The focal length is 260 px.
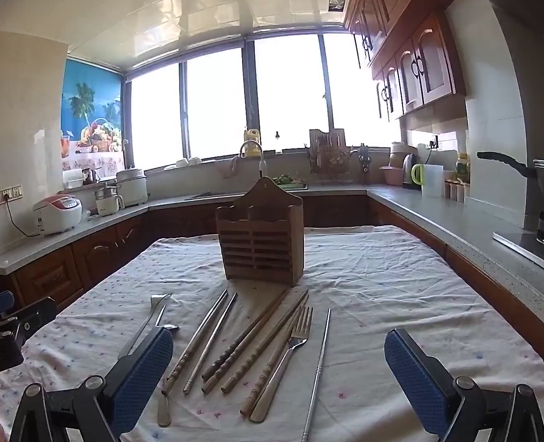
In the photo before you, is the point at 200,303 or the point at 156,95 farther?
the point at 156,95

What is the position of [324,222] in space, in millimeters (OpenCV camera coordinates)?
(304, 4, 1472)

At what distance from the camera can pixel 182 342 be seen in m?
0.29

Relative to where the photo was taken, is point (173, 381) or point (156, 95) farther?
point (156, 95)

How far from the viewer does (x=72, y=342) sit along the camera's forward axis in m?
0.27

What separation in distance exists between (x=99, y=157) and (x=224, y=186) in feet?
4.01

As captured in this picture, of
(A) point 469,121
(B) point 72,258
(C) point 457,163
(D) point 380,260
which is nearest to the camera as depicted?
(D) point 380,260

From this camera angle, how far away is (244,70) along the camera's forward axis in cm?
203.2

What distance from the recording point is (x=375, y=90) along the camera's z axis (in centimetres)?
175.0

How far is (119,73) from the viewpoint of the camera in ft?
6.63

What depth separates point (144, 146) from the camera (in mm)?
2313

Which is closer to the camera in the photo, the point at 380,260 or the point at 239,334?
the point at 239,334

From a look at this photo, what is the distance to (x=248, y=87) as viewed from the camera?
6.777 feet

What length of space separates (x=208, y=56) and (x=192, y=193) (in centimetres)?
138.5

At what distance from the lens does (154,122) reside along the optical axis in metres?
2.25

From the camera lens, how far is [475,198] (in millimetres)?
744

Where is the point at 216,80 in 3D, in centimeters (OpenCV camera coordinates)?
(-51.3, -133.8, 210.4)

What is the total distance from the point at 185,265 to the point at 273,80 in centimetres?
201.6

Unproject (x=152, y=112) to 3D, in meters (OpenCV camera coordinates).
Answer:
(-1.200, -1.135, 2.226)

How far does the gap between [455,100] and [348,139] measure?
1249mm

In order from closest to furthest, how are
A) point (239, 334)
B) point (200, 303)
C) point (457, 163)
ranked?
point (239, 334)
point (200, 303)
point (457, 163)

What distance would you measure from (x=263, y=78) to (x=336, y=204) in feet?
4.63

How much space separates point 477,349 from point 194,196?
189.8 cm
